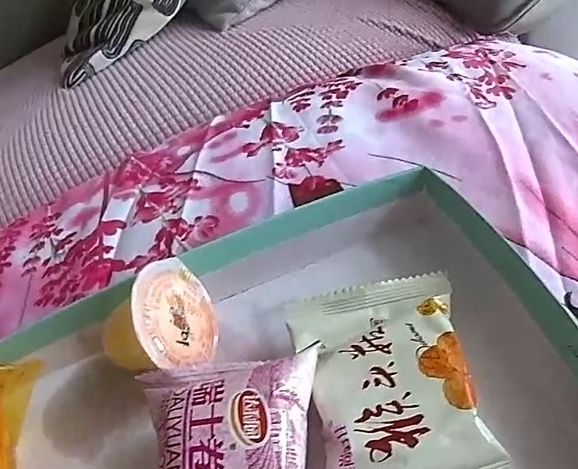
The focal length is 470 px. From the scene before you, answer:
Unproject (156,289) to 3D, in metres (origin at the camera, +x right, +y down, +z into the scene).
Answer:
(-0.050, 0.020, 0.174)

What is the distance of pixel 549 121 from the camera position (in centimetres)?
26.8

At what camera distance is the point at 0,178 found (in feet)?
1.202

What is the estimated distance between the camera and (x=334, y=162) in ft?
0.897

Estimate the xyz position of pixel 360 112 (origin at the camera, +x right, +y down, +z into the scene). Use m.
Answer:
(0.047, -0.082, 0.305)

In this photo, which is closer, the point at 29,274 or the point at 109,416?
the point at 109,416

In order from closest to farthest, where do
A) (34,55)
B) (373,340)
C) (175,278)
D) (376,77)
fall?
1. (373,340)
2. (175,278)
3. (376,77)
4. (34,55)

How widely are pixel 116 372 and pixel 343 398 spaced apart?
4.20 inches

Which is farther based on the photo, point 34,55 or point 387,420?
point 34,55

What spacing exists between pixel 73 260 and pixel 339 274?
6.30 inches

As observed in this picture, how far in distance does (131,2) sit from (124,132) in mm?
165

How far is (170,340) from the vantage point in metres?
0.167

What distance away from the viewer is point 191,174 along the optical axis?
11.48 inches

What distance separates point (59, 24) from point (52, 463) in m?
0.791

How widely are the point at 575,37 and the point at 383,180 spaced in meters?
0.449

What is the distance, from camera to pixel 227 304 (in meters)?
0.208

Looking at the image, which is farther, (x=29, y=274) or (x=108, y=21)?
(x=108, y=21)

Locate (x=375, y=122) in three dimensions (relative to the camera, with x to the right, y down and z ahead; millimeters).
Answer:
(55, -73, 295)

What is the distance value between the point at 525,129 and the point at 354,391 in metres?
0.211

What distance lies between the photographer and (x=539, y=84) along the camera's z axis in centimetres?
30.1

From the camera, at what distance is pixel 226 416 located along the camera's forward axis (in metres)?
0.128

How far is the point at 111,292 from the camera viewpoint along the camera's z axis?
0.627 feet

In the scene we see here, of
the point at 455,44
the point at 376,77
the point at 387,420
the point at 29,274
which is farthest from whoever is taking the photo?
the point at 455,44
